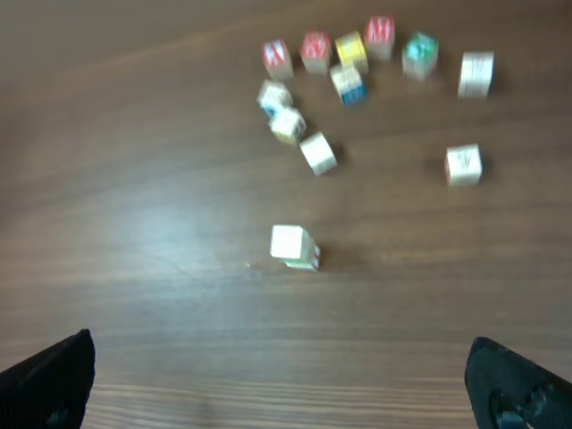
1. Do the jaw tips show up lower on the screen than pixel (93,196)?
Yes.
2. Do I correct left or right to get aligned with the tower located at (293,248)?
Hmm, right.
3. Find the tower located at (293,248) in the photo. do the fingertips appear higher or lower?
In the photo, the fingertips appear lower than the tower located at (293,248).
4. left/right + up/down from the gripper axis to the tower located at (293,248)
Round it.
The gripper should go 1 centimeter to the right and 12 centimeters down.
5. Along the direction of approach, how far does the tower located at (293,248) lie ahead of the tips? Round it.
About 26 centimeters, forward only.
